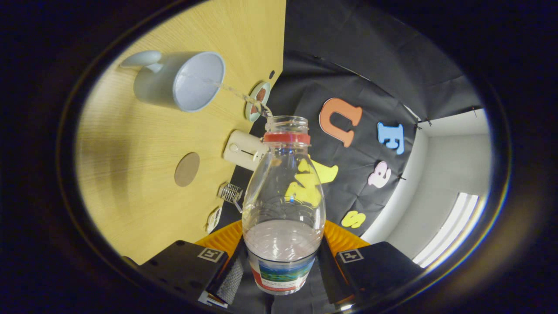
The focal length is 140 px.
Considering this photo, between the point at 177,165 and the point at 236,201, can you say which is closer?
the point at 177,165

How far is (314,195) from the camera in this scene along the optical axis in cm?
8.9

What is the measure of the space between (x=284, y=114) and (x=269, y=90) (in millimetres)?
237

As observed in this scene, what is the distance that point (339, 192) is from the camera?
38.71 inches

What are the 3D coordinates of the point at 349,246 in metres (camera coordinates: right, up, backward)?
(0.046, -0.066, -0.074)

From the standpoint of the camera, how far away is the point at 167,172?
0.22 m

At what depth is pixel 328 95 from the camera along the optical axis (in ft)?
2.61

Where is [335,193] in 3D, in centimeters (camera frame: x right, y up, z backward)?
(38.4, -26.2, -97.9)

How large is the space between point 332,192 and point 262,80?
3.019 feet

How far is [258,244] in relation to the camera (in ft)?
0.27

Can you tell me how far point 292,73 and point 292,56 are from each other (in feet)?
0.57

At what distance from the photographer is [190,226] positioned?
40.4cm

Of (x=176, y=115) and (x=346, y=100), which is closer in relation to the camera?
(x=176, y=115)

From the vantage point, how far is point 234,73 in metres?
0.28

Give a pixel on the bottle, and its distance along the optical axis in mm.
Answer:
[284,205], 83 mm

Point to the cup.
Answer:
(183, 80)

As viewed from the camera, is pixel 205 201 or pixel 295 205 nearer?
pixel 295 205

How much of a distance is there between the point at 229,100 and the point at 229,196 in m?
0.48

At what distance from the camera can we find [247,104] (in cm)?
46.8
